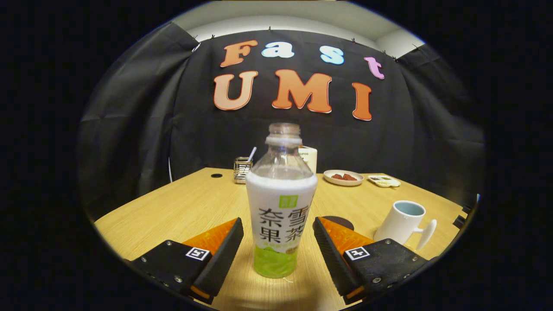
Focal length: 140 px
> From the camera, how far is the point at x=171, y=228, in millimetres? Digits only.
181
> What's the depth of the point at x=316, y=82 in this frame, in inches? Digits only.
25.2
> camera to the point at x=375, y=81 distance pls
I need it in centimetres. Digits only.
63.0
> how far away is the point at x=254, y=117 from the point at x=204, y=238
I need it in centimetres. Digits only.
69.0
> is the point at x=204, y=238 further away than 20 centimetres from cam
nope
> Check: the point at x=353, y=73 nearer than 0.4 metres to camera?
nope
